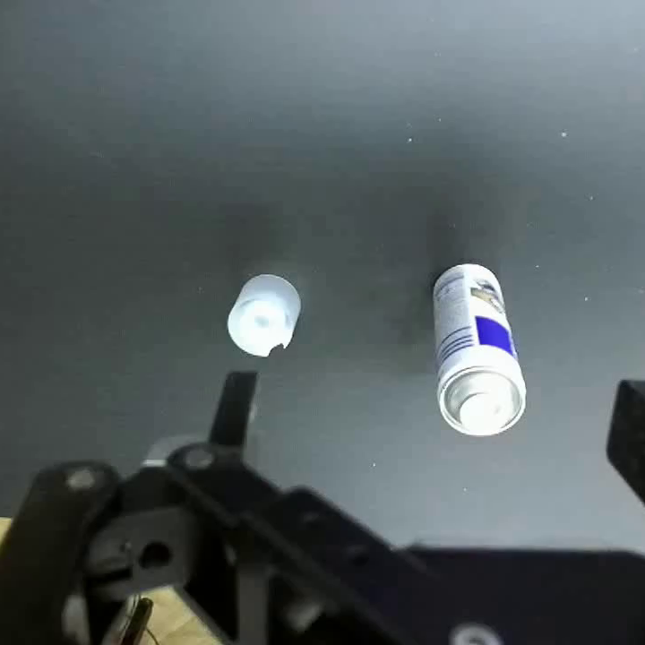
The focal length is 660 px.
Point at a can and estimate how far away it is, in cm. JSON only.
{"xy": [480, 388], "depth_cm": 44.6}
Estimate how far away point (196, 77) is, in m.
0.539
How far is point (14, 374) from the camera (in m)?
0.725
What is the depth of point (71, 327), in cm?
68.3
